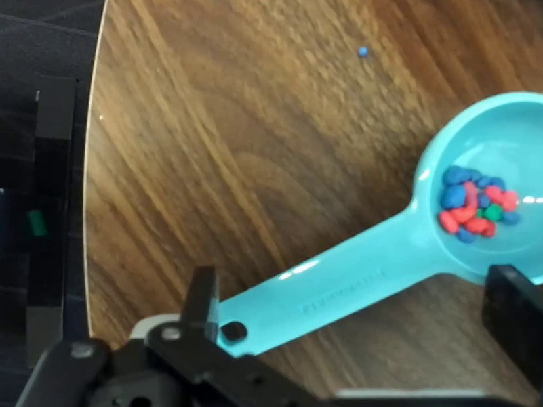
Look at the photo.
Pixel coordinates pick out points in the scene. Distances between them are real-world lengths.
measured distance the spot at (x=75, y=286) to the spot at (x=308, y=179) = 100.2 cm
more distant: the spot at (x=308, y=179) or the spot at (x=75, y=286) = the spot at (x=75, y=286)
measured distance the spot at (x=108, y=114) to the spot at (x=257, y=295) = 8.2 cm
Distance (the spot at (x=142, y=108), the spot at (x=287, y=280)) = 8.0 cm
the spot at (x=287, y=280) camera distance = 16.9 cm
